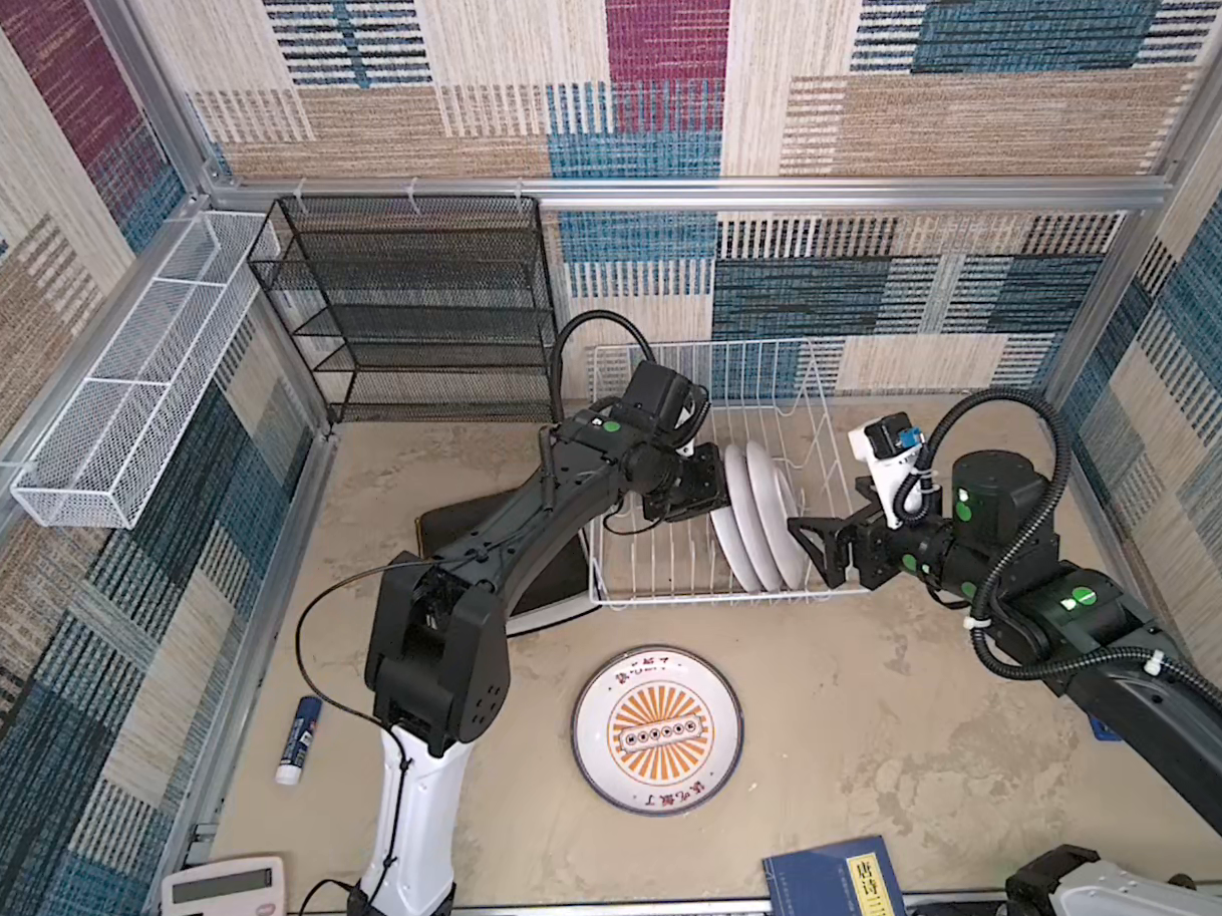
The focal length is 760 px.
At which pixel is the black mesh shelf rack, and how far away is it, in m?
(376, 294), 1.097 m
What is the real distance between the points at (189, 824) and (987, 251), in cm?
125.1
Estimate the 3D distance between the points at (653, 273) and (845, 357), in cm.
34.3
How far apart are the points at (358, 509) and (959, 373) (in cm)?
96.0
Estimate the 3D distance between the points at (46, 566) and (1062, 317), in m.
1.308
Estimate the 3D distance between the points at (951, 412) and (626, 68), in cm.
54.7
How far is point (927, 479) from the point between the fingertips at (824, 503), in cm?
13.7
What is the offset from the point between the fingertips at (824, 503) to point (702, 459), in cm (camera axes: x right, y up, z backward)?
-11.6, 4.6, -7.5
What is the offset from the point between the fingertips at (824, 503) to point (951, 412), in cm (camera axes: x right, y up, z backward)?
7.0, 7.7, 14.5
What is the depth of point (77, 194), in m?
0.753
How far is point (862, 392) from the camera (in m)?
1.266
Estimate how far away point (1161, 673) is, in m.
0.490
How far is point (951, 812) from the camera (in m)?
0.837
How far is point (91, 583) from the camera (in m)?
0.765
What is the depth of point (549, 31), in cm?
82.5
